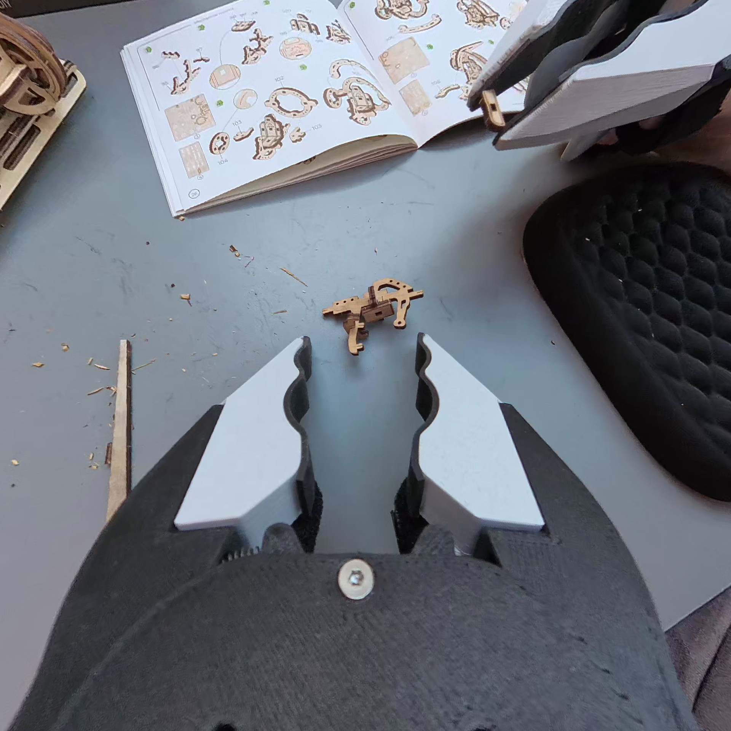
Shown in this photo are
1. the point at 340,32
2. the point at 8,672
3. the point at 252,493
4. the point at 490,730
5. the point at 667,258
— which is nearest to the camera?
the point at 490,730

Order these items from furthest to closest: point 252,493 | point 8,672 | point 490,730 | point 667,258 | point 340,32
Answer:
point 340,32
point 667,258
point 8,672
point 252,493
point 490,730

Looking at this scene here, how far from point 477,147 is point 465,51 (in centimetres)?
7.3

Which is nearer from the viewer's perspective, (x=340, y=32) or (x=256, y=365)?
(x=256, y=365)

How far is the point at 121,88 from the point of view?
0.640ft

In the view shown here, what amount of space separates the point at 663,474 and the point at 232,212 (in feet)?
0.860

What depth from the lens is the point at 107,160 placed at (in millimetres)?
179

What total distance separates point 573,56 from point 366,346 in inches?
6.10

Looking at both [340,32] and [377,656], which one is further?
[340,32]

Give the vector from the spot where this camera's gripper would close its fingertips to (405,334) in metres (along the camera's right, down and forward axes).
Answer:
(0.022, -0.002, 0.009)

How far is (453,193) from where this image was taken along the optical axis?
189 mm

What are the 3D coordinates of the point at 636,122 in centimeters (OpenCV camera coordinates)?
(12.2, -11.0, 13.9)

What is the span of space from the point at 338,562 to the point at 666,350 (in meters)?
0.180

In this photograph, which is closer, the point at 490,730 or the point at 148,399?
the point at 490,730

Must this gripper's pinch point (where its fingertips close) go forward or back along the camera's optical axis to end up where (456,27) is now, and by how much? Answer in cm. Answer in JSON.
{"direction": "forward", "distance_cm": 6.4}

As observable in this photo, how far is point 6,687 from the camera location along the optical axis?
0.368 ft

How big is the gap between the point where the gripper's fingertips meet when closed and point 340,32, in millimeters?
217

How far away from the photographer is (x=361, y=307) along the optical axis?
6.09 inches

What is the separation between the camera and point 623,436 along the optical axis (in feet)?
0.500

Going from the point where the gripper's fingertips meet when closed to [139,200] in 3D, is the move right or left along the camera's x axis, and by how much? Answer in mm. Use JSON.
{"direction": "left", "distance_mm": 127}

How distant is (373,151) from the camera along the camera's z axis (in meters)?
0.185

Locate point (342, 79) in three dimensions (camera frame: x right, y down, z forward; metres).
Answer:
(-0.014, -0.175, 0.188)

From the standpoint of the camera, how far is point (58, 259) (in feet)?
0.526

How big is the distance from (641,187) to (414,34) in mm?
179

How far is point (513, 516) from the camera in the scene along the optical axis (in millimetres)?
63

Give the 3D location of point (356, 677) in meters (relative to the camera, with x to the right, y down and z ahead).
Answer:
(-0.001, 0.041, 0.041)

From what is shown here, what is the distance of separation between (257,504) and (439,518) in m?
0.040
